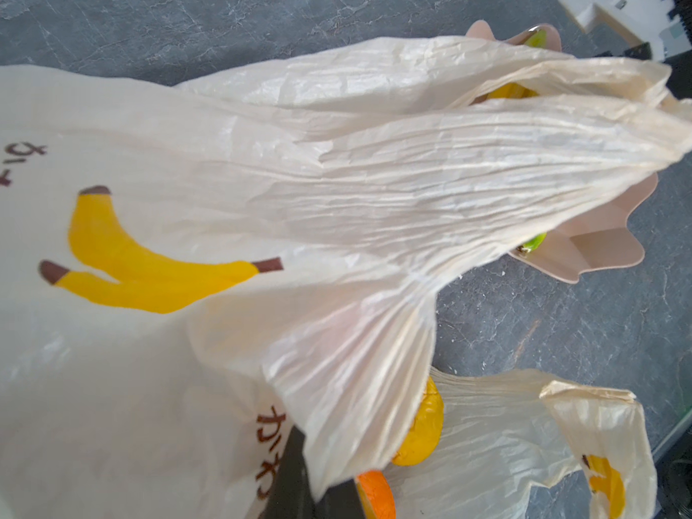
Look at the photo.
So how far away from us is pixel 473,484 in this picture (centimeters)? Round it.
27
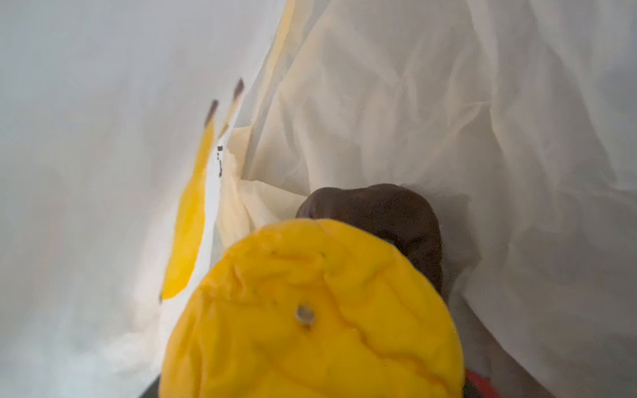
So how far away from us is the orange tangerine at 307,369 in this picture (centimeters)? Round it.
7
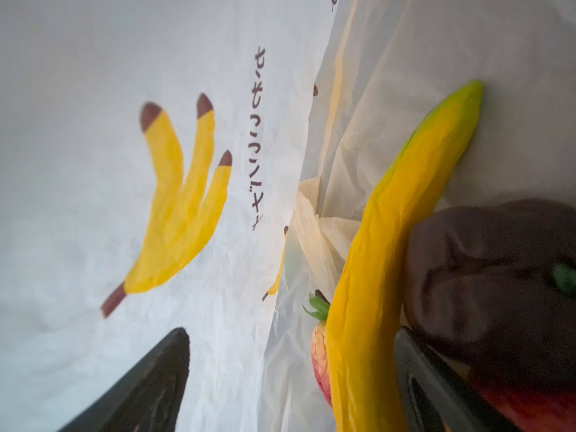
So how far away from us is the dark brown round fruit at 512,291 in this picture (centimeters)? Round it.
7
